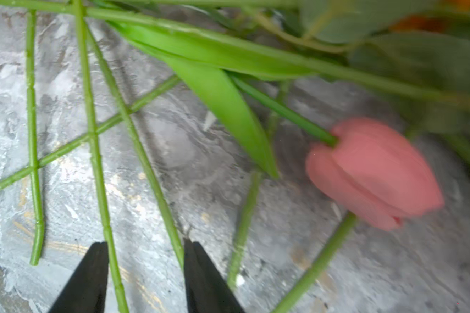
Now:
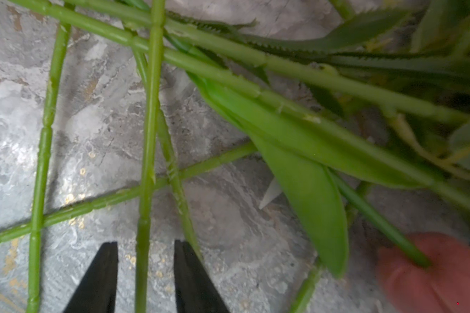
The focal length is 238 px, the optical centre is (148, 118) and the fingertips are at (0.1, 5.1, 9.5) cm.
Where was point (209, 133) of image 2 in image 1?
[152, 74]
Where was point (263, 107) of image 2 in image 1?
[162, 33]
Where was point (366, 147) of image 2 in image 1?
[243, 44]
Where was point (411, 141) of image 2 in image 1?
[273, 29]
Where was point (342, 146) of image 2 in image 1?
[228, 51]
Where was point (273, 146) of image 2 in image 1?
[179, 62]
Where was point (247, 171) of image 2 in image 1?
[188, 101]
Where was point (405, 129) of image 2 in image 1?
[263, 20]
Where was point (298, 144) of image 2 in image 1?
[197, 56]
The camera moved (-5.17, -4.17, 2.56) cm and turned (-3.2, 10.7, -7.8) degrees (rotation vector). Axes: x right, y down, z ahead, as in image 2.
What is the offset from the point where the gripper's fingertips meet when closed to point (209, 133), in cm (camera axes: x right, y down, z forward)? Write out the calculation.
In image 1: (152, 74)
Lens distortion: small
Corrected for the turn = (152, 74) rotated by (3.2, -10.7, 7.8) degrees = (114, 57)
Disparity in x = 114 - 209 = -95 px
Pixels from centre = 114 - 148 = -34 px
Depth = (focal length × move right - pixels from centre × move ahead) / disparity = (238 × (-5.17) - (-34) × 2.56) / (-95) = (-1230.46 - (-87.04)) / (-95) = -1143.42 / (-95) = 12.0 cm
Right of the camera = (x - centre x) × depth / focal length = (209 - 148) × 12.0 / 238 = 3.1 cm
Down from the camera = (y - centre y) × depth / focal length = (133 - 118) × 12.0 / 238 = 0.8 cm
From the fingertips = (right, down, depth) - fingertips = (3.1, 0.8, 12.0) - (0.1, 5.1, 9.5) = (3.0, -4.3, 2.5) cm
Between the fingers? no
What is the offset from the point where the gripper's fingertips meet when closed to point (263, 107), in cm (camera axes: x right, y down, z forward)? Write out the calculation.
In image 1: (162, 33)
Lens distortion: small
Corrected for the turn = (162, 33) rotated by (3.2, -10.7, 7.8) degrees = (130, 17)
Disparity in x = 130 - 263 = -133 px
Pixels from centre = 130 - 148 = -18 px
Depth = (focal length × move right - pixels from centre × move ahead) / disparity = (238 × (-5.17) - (-18) × 2.56) / (-133) = (-1230.46 - (-46.08)) / (-133) = -1184.38 / (-133) = 8.9 cm
Right of the camera = (x - centre x) × depth / focal length = (263 - 148) × 8.9 / 238 = 4.3 cm
Down from the camera = (y - centre y) × depth / focal length = (107 - 118) × 8.9 / 238 = -0.4 cm
From the fingertips = (right, down, depth) - fingertips = (4.3, -0.4, 8.9) - (0.1, 5.1, 9.5) = (4.2, -5.5, -0.6) cm
Between the fingers? no
